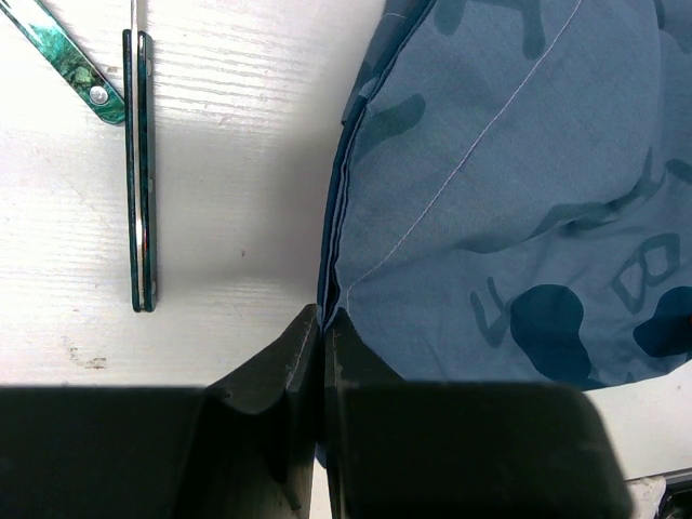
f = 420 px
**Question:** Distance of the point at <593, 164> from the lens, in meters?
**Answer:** 0.181

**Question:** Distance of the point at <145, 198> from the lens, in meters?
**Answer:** 0.176

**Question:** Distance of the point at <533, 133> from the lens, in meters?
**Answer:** 0.169

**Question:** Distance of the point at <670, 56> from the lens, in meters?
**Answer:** 0.233

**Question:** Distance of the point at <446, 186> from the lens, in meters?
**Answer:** 0.163

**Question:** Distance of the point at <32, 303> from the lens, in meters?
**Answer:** 0.180

